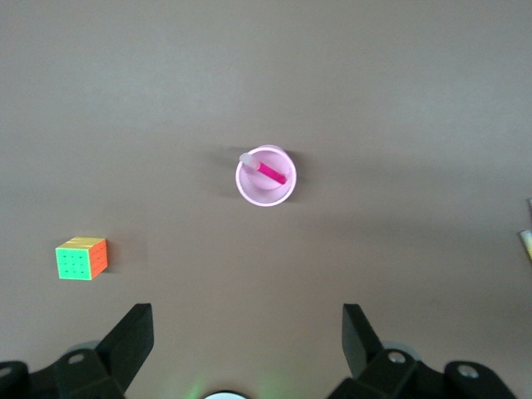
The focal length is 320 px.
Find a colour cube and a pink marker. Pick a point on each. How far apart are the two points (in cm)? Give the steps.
Colour cube: at (81, 258), depth ≈ 56.7 cm
Pink marker: at (270, 174), depth ≈ 52.2 cm
Offset across the image ≈ 36.4 cm
Depth offset = 56.7 - 52.2 = 4.5 cm
Straight-line distance = √(offset across the image² + depth offset²) = √(36.4² + 4.5²) = 36.7 cm
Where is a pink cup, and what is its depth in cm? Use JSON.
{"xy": [250, 194], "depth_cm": 51.8}
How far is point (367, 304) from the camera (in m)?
0.634
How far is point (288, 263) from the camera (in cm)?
61.8
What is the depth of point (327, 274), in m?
0.622
